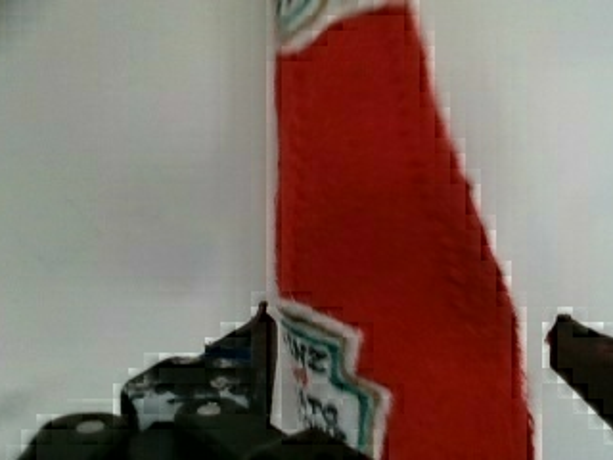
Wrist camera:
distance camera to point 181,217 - 201 millimetres
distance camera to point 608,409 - 147 millimetres
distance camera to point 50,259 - 199 millimetres
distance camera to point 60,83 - 198 millimetres
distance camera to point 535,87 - 208 millimetres
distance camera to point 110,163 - 200 millimetres
